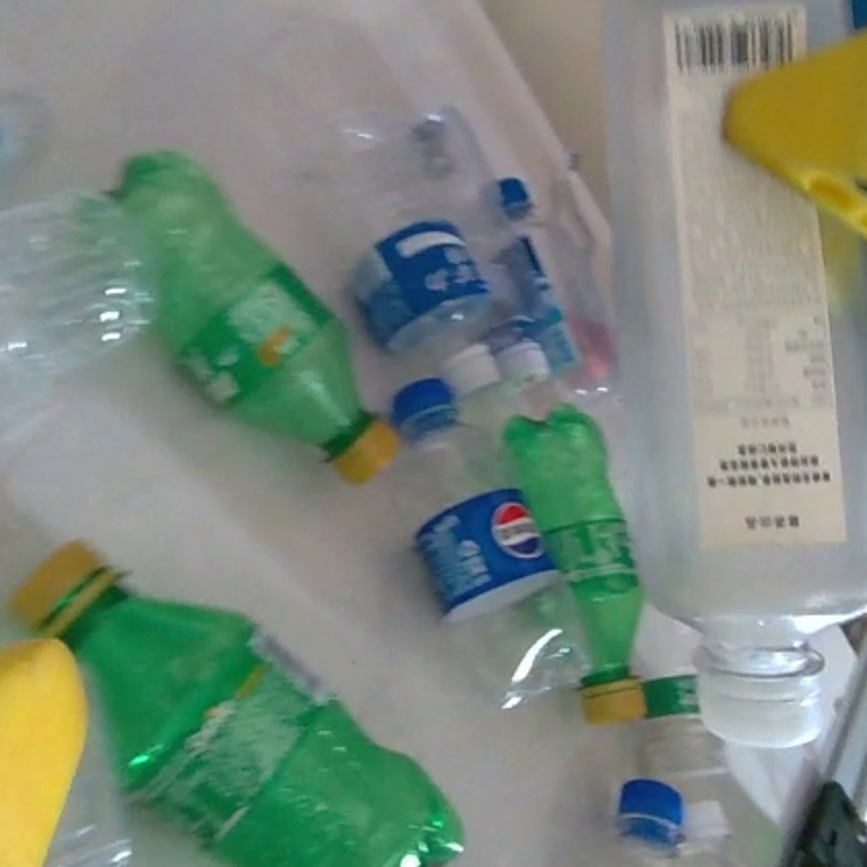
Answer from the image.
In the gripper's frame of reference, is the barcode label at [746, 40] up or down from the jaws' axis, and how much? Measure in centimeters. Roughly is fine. up 6 centimeters
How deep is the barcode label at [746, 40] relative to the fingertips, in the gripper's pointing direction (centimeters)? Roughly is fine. 14 centimeters
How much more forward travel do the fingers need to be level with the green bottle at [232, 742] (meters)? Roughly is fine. 0.10 meters
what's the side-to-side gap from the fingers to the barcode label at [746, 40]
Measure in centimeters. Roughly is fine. right 6 centimeters
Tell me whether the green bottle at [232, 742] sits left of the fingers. yes
